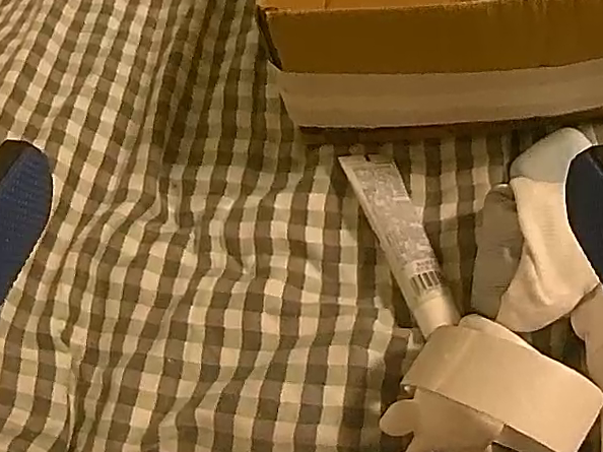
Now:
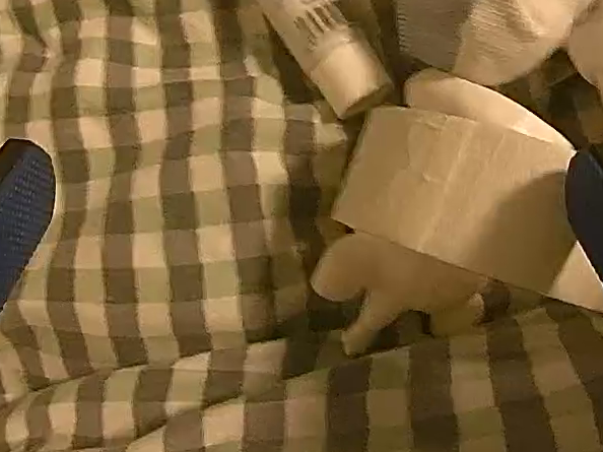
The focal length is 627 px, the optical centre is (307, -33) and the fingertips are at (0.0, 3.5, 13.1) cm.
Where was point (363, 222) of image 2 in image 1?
[417, 382]
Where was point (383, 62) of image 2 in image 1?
[458, 310]
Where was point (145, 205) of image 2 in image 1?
[295, 368]
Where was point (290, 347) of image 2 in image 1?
out of view
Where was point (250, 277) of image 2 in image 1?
[349, 418]
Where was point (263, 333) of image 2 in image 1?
[349, 450]
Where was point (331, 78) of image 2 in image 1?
[425, 315]
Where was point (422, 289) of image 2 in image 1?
[448, 438]
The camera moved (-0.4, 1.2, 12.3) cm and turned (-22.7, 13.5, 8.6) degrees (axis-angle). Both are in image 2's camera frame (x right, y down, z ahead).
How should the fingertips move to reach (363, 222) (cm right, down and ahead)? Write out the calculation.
Same point in image 1: (417, 382)
Lens distortion: too large to triangulate
Depth by eye ≈ 11.6 cm
Right of the camera ≈ 1.1 cm
Down from the camera ≈ 5.0 cm
Offset = (right, down, depth) - fingertips = (1.1, 5.0, 11.6) - (0.0, 3.5, 13.1) = (1.1, 1.5, -1.5) cm
Between the fingers? maybe
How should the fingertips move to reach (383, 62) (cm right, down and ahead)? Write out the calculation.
Same point in image 1: (458, 310)
Lens distortion: too large to triangulate
Depth by eye ≈ 18.2 cm
Right of the camera = (x - centre x) × depth / focal length = (383 - 307) × 18.2 / 627 = 2.2 cm
Down from the camera = (y - centre y) × depth / focal length = (62 - (-33)) × 18.2 / 627 = 2.8 cm
Offset = (right, down, depth) - fingertips = (2.2, 2.8, 18.2) - (0.0, 3.5, 13.1) = (2.2, -0.7, 5.1) cm
Between the fingers? no
